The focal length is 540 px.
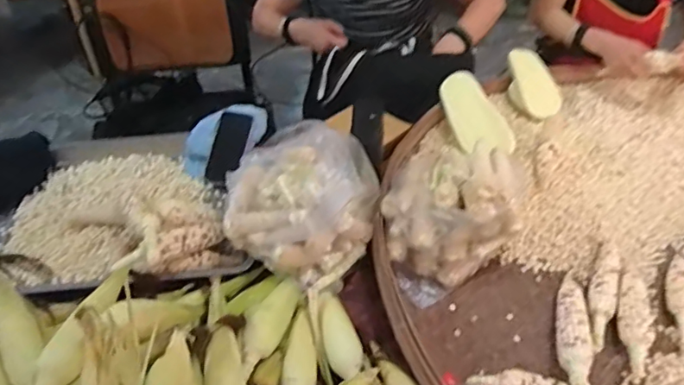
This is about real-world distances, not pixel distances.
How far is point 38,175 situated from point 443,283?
2.911 ft

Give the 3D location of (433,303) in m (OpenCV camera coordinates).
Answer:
(0.161, 0.196, 0.954)

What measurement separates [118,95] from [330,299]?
110.6cm

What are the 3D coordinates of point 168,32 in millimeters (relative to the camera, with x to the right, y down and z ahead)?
(-666, -616, 2081)

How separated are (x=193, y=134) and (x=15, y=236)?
403 millimetres

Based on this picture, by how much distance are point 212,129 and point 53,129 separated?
63.02 inches

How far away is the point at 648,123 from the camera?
1312 millimetres

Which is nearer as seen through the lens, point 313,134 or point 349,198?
point 349,198

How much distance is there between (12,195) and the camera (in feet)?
3.732

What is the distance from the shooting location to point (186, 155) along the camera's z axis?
3.888 feet

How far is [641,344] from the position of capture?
2.835ft

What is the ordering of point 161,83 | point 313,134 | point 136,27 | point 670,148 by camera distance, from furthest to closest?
point 136,27 → point 161,83 → point 670,148 → point 313,134

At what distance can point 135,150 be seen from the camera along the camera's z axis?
1.229 meters

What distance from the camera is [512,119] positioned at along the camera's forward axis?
51.51 inches

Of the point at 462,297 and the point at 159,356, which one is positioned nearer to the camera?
the point at 159,356

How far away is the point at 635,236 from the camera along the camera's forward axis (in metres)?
1.051

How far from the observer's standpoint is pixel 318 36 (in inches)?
53.05

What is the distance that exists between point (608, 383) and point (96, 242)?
932 millimetres

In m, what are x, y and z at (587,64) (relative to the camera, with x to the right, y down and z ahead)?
(0.633, -0.330, 1.394)

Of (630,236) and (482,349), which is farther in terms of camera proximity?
(630,236)

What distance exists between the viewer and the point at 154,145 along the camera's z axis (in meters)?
1.229

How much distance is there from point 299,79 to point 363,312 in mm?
1739

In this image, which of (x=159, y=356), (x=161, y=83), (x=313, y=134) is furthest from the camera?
(x=161, y=83)
